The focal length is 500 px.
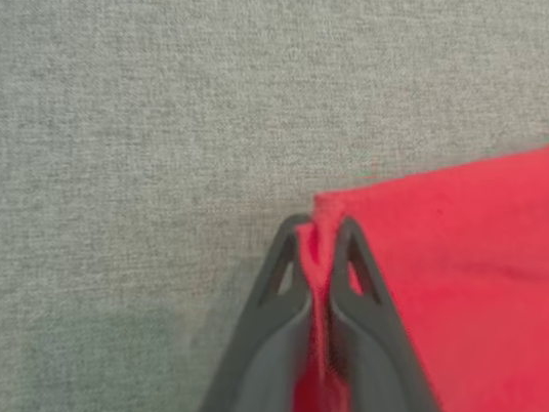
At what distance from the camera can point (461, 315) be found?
134 mm

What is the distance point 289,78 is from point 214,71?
0.080 feet

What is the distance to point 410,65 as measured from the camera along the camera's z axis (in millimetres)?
172

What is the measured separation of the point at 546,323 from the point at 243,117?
113 mm

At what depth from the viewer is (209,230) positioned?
5.87 inches

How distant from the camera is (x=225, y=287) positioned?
147 mm

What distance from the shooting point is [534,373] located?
142mm

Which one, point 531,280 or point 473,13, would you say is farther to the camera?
point 473,13

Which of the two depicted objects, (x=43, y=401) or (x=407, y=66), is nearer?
(x=43, y=401)

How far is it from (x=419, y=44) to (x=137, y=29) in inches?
3.80

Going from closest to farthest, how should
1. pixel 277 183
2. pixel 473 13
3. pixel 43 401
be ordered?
1. pixel 43 401
2. pixel 277 183
3. pixel 473 13

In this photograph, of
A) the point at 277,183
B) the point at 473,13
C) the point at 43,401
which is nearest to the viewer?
the point at 43,401

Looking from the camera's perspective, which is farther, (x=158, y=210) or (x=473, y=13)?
(x=473, y=13)

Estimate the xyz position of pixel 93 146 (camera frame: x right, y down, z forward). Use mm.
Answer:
(-52, -18, 148)

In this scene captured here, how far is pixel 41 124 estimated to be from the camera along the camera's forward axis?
0.15 m

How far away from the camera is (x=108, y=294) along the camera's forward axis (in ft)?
0.46

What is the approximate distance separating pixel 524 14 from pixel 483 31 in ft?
0.07

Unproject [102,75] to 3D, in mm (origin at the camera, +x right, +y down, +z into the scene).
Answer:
(-51, -40, 153)

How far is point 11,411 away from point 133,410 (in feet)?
0.10

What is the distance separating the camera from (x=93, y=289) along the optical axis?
0.14 m

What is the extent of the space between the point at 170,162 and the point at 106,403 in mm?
69

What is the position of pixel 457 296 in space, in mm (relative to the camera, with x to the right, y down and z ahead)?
(52, 25, 137)

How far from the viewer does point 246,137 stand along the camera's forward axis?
0.16 metres
